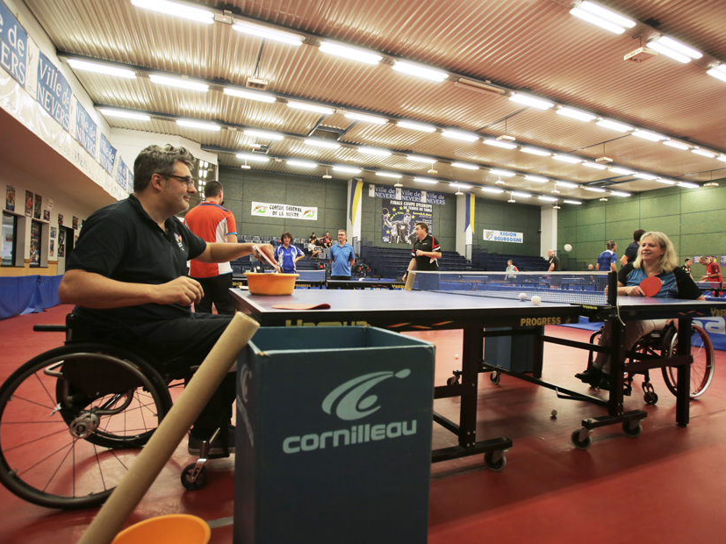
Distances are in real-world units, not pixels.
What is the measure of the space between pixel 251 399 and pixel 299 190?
16.4 metres

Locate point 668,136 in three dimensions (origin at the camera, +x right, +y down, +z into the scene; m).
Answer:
(8.37, -3.71, 10.48)

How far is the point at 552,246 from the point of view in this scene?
20484mm

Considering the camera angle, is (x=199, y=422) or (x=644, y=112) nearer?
(x=199, y=422)

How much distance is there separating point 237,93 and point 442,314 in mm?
8860

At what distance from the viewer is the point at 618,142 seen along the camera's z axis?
11.3 meters

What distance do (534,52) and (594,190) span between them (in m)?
12.4

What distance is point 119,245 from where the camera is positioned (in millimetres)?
1471

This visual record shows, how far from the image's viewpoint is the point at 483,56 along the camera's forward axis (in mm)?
7224

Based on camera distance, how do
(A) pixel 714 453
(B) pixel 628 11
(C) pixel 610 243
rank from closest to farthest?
(A) pixel 714 453
(B) pixel 628 11
(C) pixel 610 243

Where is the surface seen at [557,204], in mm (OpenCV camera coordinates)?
(10164, -3508, 20109)

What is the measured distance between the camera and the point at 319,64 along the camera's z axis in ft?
25.2

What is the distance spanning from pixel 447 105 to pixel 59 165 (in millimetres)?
8140

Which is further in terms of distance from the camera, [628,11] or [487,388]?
[628,11]

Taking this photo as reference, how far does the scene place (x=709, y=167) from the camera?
1336cm

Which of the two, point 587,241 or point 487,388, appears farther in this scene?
point 587,241

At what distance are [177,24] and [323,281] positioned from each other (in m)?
4.94

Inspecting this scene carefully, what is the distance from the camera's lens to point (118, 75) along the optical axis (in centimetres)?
816

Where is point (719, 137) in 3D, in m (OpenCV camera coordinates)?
(9.91, -3.74, 10.62)

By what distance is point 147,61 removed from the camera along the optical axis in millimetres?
7666

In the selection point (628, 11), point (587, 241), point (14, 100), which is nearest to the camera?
point (14, 100)

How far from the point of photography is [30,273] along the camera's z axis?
8.47 meters

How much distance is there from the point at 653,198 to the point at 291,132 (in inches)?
618
